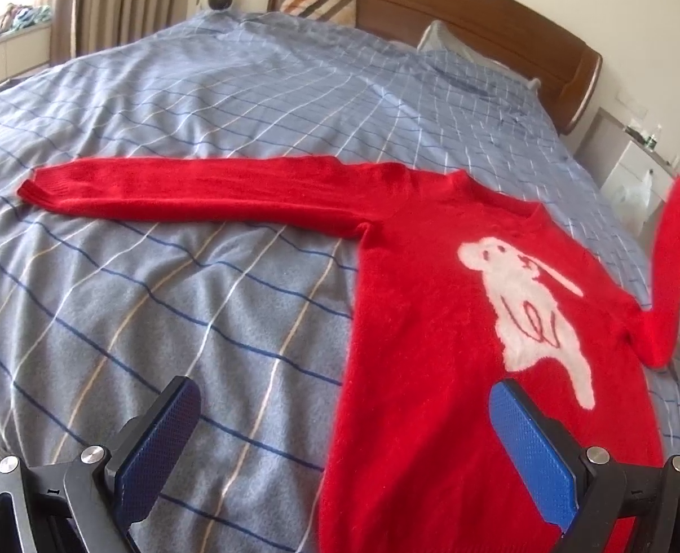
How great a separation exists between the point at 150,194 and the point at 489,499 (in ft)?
1.086

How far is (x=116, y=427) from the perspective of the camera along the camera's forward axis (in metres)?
0.143

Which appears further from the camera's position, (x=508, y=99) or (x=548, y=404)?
(x=508, y=99)

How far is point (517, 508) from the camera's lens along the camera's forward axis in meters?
0.155

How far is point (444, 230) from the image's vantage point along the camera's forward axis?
0.339 meters

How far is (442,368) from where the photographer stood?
0.209m

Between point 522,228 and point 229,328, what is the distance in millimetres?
389

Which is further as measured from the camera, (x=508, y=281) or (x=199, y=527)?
(x=508, y=281)

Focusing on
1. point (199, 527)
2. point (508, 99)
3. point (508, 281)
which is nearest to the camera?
point (199, 527)

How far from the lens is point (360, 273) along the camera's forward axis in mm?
259

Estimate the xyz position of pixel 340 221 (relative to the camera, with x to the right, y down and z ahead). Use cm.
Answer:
(0.0, -4.6, 28.7)

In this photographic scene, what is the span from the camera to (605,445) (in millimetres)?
192

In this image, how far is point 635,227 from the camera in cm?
133.5

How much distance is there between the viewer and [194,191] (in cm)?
27.2

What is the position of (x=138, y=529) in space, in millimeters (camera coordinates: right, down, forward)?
(-104, 130, 120)

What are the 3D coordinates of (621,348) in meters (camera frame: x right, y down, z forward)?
(0.312, 0.079, 0.287)

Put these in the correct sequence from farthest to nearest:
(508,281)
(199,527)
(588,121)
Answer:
1. (588,121)
2. (508,281)
3. (199,527)

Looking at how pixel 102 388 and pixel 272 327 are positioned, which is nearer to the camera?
pixel 102 388

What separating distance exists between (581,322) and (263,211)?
32.7 centimetres

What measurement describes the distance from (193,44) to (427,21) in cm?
122.6

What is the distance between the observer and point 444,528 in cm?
14.4

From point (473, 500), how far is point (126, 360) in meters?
0.211

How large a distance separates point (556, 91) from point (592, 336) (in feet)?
5.724
